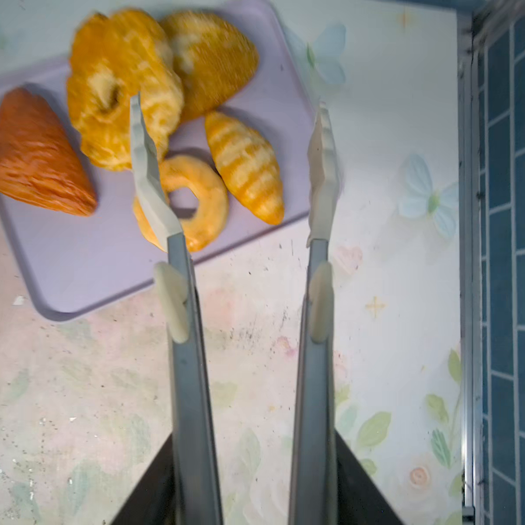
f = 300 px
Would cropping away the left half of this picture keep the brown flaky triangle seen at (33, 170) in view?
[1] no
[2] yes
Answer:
[1] no
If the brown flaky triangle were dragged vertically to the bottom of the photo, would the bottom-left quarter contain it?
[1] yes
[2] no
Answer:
[1] yes
